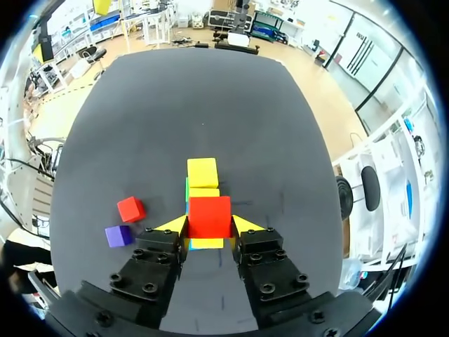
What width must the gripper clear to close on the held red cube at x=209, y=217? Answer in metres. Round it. approx. 0.03 m
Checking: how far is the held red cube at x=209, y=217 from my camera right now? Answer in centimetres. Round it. approx. 10 cm
